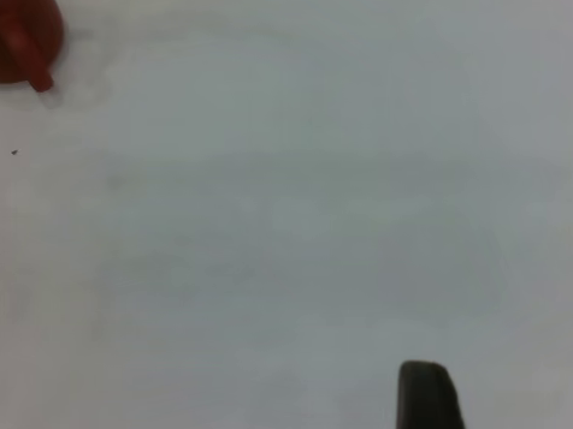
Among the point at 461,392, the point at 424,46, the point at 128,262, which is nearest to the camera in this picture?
the point at 461,392

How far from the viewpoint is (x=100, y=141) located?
580 mm

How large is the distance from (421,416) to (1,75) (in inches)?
22.32

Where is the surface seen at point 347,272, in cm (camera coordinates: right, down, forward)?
(4.3, 4.1, 51.7)

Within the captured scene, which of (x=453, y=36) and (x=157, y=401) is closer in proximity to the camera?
(x=157, y=401)

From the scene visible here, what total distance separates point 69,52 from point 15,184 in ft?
0.43

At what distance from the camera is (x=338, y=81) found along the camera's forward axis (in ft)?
1.97

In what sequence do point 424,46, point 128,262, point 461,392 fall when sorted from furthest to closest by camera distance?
point 424,46 > point 128,262 > point 461,392

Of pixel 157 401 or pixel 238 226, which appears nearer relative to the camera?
pixel 157 401

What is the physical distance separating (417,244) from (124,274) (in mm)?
210

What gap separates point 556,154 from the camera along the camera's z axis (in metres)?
0.56

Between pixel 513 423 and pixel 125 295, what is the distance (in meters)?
0.27

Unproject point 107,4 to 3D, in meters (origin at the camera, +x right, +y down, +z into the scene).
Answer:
(-0.158, -0.186, 0.651)

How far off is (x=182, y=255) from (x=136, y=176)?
0.259 ft

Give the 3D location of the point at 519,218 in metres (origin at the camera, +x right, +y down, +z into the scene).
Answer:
(0.169, 0.003, 0.532)

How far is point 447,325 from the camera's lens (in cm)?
49.4

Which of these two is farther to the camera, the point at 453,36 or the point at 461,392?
the point at 453,36

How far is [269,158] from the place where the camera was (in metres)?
0.57

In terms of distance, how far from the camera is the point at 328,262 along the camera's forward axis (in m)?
0.52

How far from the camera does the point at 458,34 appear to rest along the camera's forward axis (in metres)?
0.62

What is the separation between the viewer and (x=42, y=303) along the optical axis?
1.692 ft

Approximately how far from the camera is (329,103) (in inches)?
23.18

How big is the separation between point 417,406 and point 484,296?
1.360 ft
